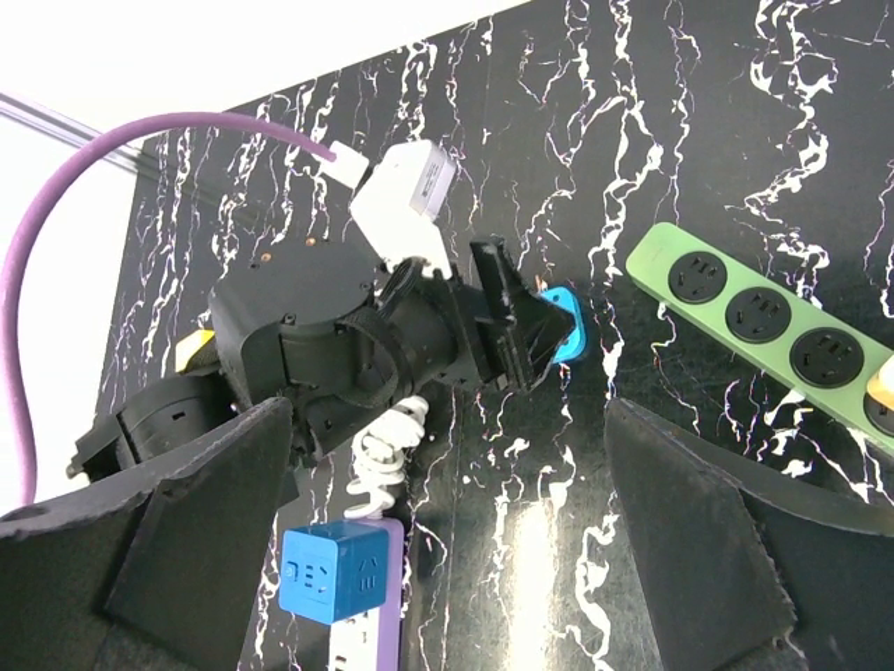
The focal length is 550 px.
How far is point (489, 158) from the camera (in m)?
0.504
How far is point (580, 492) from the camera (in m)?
0.408
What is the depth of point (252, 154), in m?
0.688
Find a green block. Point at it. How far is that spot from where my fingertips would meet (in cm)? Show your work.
Where the fingertips would meet: at (445, 413), depth ≈ 14.9 cm
Green block: at (665, 243), depth ≈ 38.1 cm
Forward = object depth - fingertip depth = 38.1 - 14.9 = 23.2 cm
Right of the fingertips ≈ 15.1 cm
Down from the fingertips ≈ -8.8 cm
Straight-line distance = sqrt(forward^2 + right^2 + down^2) = sqrt(23.2^2 + 15.1^2 + (-8.8)^2) = 29.0 cm
